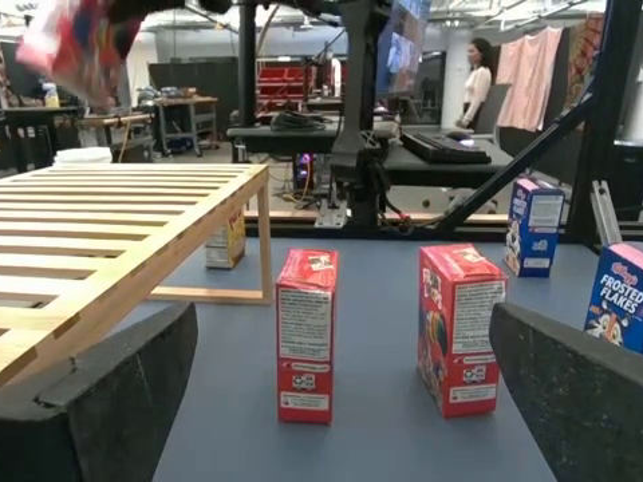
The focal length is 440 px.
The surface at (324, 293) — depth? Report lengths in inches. Its depth is about 11.7 inches.
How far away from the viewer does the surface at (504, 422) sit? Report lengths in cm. I'd say 34.0 centimetres.
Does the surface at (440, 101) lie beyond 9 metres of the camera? no
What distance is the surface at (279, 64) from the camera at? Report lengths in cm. Close to 505.9 centimetres.
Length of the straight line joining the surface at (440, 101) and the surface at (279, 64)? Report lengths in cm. Somewhere around 192.3 centimetres.
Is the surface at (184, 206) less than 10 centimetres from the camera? no
